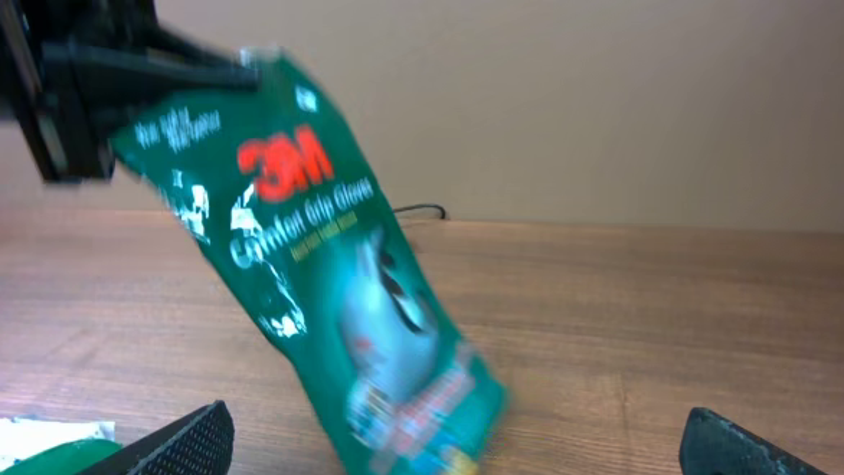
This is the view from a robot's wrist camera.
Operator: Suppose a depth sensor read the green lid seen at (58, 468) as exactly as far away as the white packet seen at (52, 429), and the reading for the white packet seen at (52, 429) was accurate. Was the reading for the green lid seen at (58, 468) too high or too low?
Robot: too high
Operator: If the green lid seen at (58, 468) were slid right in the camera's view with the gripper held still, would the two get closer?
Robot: yes
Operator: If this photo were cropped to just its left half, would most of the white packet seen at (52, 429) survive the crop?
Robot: yes
